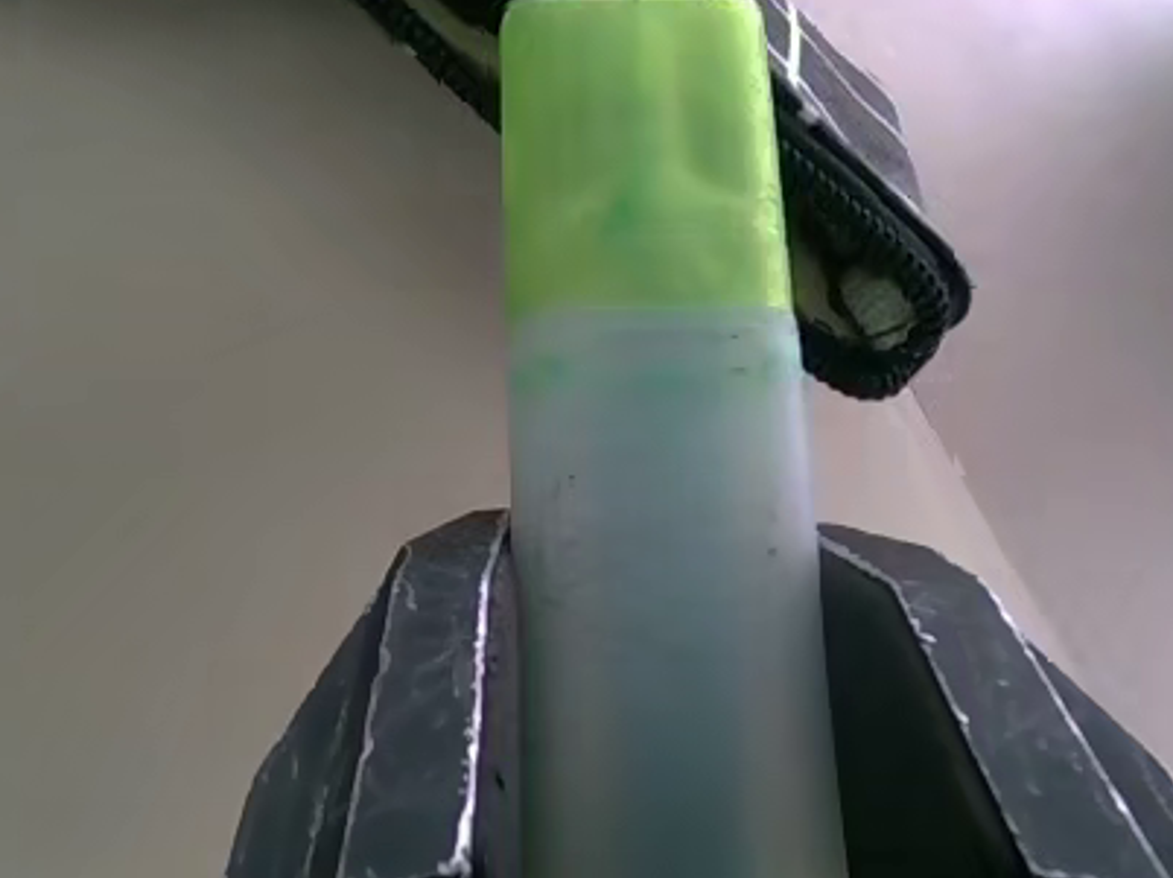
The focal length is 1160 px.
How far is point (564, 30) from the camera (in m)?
0.095
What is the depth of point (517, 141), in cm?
9.4
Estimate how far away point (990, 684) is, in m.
0.067
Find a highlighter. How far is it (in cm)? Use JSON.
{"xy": [655, 520], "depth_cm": 8.3}
